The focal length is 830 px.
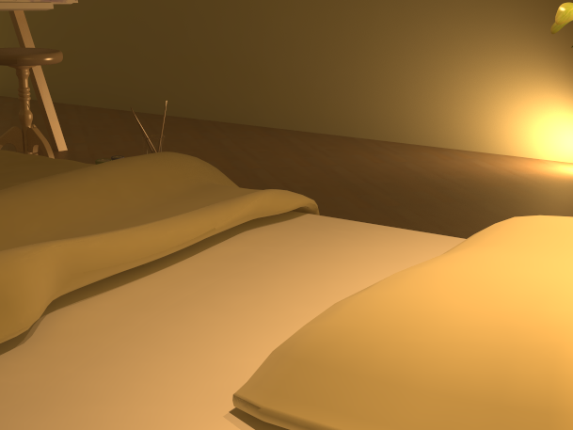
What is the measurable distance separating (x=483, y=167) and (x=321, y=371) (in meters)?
3.37

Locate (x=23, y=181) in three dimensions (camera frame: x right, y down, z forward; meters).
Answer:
(-0.61, -0.08, 1.99)

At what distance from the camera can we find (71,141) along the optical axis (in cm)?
464

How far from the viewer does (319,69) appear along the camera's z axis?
16.2ft

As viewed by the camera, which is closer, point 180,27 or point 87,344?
point 87,344

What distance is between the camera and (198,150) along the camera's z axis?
14.7 ft

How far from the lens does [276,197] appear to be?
1.80 m

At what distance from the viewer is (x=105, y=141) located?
4653mm

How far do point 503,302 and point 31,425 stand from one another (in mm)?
570

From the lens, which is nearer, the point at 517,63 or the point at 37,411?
the point at 37,411

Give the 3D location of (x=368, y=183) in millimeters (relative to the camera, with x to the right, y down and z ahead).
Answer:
(376, -142, 3807)

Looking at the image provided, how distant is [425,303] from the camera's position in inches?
39.0

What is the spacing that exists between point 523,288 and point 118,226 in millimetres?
925

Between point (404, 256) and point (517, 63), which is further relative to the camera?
point (517, 63)

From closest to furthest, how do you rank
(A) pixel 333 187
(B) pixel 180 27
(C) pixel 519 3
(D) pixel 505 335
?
(D) pixel 505 335
(A) pixel 333 187
(C) pixel 519 3
(B) pixel 180 27

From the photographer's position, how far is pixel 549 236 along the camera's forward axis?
1.18m

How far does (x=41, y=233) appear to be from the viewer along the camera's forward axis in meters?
1.58

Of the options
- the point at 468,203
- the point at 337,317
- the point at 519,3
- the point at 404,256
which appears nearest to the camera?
the point at 337,317

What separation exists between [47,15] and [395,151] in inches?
109

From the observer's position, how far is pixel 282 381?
3.26ft

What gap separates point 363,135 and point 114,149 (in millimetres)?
1425

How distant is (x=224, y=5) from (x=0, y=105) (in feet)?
5.78

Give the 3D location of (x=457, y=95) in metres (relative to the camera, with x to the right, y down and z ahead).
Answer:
(0.95, -0.66, 4.55)
